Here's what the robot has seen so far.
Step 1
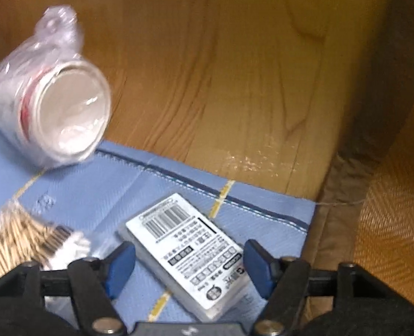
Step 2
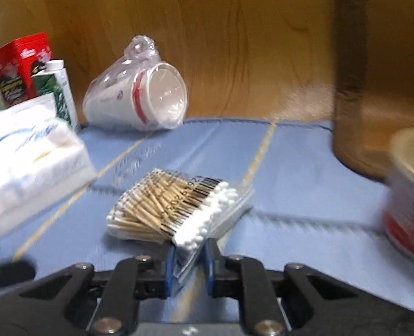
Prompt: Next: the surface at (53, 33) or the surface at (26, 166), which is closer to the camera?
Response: surface at (26, 166)

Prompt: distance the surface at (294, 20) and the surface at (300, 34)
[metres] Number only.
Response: 0.021

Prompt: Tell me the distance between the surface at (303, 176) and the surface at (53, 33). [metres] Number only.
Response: 0.496

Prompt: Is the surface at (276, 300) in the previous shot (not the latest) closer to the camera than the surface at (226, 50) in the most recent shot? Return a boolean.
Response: True

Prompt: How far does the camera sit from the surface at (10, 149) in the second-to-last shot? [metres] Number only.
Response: 0.224

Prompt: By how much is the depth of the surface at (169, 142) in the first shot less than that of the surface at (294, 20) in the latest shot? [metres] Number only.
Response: 0.073

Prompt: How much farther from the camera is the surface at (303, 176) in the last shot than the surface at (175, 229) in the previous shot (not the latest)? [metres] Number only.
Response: 0.049

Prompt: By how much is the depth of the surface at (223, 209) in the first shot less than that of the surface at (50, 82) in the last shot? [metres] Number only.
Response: 0.155

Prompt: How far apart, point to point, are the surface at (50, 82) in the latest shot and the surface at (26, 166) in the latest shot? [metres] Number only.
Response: 0.206

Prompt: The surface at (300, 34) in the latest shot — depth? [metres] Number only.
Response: 0.318

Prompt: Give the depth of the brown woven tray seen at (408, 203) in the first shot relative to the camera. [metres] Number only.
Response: 0.181

